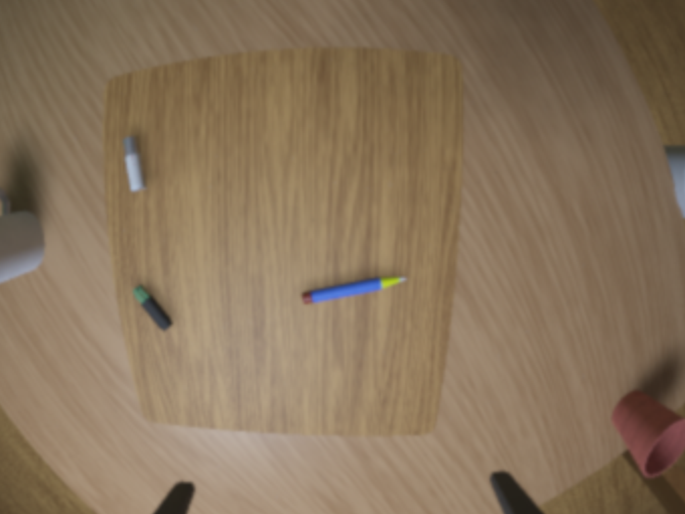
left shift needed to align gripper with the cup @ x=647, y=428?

no

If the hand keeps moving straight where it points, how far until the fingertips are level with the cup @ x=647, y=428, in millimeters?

156 millimeters

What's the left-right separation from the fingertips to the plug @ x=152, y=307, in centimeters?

left: 17.5 centimeters

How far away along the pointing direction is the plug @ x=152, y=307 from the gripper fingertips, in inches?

9.0 inches

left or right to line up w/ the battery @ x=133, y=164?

left

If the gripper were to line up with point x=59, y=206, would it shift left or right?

left

